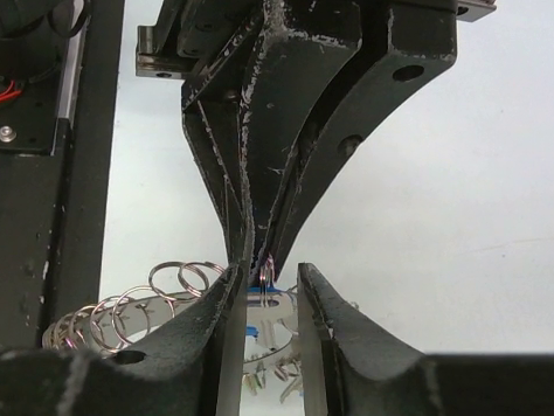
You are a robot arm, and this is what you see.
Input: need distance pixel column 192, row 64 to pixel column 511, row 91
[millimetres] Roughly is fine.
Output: 554 millimeters.
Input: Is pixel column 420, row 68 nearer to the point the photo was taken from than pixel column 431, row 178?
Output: Yes.
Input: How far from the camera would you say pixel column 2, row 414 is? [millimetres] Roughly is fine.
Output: 31 millimeters.
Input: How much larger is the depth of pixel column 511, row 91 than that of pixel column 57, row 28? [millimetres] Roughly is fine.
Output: 173 millimeters.
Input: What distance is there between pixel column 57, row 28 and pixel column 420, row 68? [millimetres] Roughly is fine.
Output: 417 millimeters.
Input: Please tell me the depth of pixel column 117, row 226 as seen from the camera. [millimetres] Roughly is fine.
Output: 403 millimeters.
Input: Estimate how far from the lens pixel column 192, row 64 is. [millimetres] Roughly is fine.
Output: 179 millimeters.
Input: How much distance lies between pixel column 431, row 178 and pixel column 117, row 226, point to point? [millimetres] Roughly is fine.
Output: 334 millimeters.
